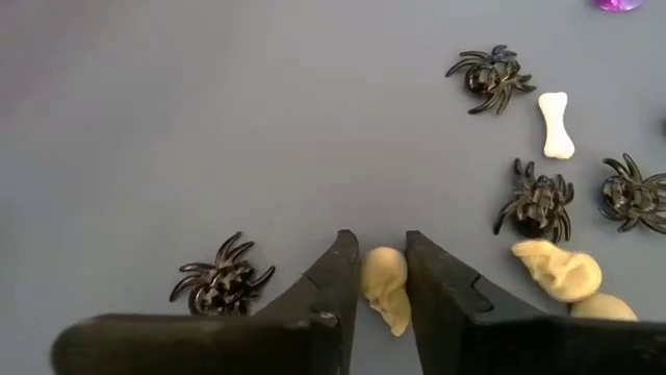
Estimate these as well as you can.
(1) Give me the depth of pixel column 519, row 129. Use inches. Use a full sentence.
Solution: From the lens, pixel column 519, row 129 is about 5 in away.
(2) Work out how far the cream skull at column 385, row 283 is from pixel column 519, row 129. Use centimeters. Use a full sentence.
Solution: The 3D distance between the cream skull at column 385, row 283 and pixel column 519, row 129 comes to 8 cm.
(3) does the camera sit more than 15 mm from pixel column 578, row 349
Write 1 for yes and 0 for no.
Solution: 1
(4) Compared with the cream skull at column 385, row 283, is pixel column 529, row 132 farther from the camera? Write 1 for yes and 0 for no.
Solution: 1
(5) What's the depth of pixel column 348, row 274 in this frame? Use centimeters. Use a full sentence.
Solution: Pixel column 348, row 274 has a depth from the camera of 7 cm.
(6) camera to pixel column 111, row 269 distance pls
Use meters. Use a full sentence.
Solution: Pixel column 111, row 269 lies at roughly 0.11 m from the camera.
